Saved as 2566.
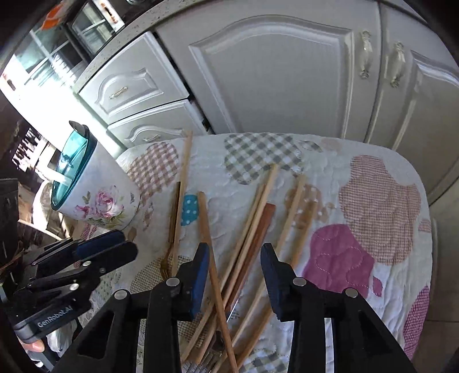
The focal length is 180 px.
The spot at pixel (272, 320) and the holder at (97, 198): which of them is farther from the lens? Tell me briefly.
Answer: Probably the holder at (97, 198).
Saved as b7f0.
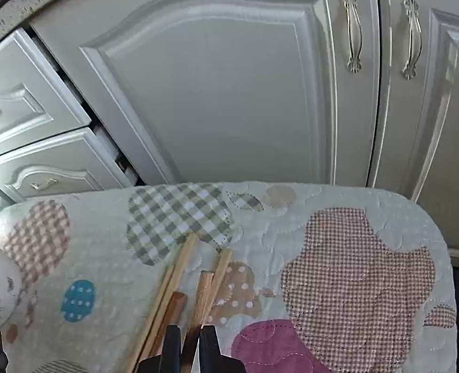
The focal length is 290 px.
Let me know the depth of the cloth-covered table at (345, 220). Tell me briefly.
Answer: That's 21.9 centimetres.
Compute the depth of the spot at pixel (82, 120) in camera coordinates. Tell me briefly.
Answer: 44.5 centimetres.
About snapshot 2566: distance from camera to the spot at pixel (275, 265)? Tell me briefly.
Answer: Estimated at 9.3 centimetres.
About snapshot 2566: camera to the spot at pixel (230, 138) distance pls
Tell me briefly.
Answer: The depth is 24.7 centimetres.
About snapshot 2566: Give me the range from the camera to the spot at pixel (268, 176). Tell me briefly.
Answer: About 20.1 centimetres.
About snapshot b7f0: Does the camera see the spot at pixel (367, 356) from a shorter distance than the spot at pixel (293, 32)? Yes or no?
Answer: Yes.
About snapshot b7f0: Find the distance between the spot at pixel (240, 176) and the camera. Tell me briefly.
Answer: It's about 53.3 centimetres away.
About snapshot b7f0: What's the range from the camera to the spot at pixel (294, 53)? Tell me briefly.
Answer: About 32.8 centimetres.
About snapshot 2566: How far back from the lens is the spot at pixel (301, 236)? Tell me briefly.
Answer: Maybe 16.1 centimetres.
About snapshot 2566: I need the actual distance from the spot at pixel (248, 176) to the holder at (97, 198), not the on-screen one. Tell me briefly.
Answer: Roughly 19.3 centimetres in a straight line.
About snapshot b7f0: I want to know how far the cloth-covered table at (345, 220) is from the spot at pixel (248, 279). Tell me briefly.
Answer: They're about 9.2 centimetres apart.
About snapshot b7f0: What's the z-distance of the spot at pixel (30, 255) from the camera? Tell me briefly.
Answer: That's 27.2 centimetres.
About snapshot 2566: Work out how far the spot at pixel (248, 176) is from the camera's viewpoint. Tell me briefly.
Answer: 20.9 centimetres, roughly.
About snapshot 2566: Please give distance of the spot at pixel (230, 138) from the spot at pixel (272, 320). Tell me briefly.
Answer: It's about 23.7 centimetres.
